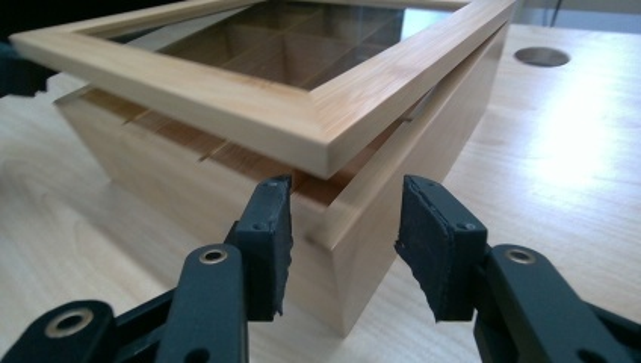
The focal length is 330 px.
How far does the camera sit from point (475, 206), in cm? 20.8 cm
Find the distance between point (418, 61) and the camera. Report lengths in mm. 137 mm
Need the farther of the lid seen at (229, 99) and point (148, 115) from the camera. Point (148, 115)
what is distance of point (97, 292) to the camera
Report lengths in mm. 195 mm
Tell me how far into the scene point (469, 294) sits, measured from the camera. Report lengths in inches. 2.9 in
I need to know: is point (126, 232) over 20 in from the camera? Nope
